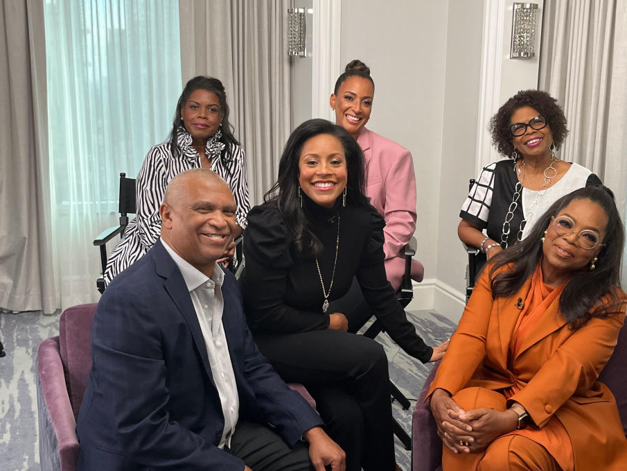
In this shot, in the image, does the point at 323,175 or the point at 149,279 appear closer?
the point at 149,279

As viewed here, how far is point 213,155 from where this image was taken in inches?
128

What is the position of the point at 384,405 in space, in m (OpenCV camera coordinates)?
(0.22, 0.53, 2.07)

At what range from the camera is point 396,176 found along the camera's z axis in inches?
124

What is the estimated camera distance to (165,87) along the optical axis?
423cm

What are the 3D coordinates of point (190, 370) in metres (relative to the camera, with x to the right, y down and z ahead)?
(-0.30, 0.33, 1.60)

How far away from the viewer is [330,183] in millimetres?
2080

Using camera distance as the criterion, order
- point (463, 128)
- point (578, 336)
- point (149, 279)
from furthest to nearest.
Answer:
point (463, 128) → point (578, 336) → point (149, 279)

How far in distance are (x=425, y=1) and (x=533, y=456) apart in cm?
313

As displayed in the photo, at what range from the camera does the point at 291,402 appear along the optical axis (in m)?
1.80

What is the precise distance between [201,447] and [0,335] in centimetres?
281

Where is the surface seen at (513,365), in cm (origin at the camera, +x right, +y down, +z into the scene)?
(60, 39, 198)

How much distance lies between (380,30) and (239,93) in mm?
965

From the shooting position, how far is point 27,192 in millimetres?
4081

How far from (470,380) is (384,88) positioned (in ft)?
8.25

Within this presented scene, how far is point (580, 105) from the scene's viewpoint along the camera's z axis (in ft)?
11.1

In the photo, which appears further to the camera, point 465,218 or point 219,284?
point 465,218

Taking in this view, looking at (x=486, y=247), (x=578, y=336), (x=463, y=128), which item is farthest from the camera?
(x=463, y=128)

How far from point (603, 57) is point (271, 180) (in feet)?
6.97

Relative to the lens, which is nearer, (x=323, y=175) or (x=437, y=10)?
(x=323, y=175)

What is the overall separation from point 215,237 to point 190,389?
375 mm

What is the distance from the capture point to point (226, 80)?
4135mm

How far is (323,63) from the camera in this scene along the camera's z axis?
383 centimetres
